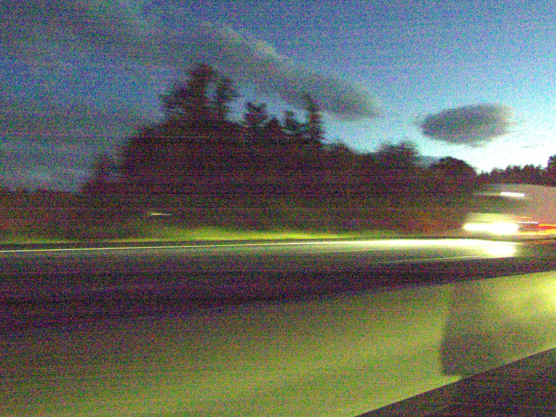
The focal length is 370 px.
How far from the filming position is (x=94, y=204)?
25.6 meters

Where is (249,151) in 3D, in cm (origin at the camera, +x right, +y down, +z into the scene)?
(-406, -766, 5158)

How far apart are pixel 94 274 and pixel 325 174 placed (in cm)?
4496

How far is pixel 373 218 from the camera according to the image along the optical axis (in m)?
34.8

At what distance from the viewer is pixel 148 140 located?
149 feet

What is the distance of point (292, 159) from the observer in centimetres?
5326

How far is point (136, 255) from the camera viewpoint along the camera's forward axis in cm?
1278

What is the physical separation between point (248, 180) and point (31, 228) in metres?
23.1

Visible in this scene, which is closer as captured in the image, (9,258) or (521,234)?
(9,258)

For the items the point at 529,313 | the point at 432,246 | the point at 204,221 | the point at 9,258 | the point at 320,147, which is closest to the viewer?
the point at 529,313

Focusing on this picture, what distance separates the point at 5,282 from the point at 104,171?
39.8 m

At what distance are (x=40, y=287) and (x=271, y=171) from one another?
36.4m

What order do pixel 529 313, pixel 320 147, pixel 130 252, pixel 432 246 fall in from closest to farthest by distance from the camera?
pixel 529 313
pixel 130 252
pixel 432 246
pixel 320 147

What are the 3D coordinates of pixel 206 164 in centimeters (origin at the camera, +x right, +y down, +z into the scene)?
(-906, -534, 4655)

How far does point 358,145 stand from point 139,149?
42.1 metres

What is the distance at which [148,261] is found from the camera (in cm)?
1156

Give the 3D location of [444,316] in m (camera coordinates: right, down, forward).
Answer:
(1.62, 1.01, 3.56)

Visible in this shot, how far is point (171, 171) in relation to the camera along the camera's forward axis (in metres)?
34.1

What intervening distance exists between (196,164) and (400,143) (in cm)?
3912

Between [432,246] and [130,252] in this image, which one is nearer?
[130,252]

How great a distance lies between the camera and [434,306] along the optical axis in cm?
351

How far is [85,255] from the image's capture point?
12489mm

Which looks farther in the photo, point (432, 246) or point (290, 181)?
point (290, 181)
